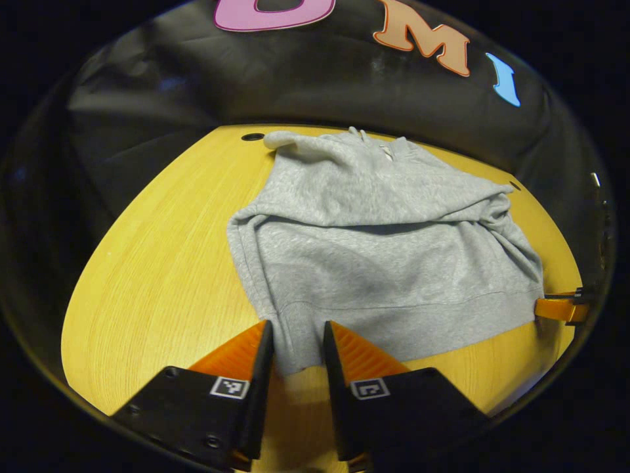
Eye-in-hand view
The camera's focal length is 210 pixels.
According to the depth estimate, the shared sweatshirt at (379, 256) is 0.186 m from the camera.
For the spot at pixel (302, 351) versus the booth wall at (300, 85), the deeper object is the booth wall at (300, 85).
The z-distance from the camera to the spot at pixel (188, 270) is 0.163 m.
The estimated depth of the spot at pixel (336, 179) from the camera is 0.216 m.
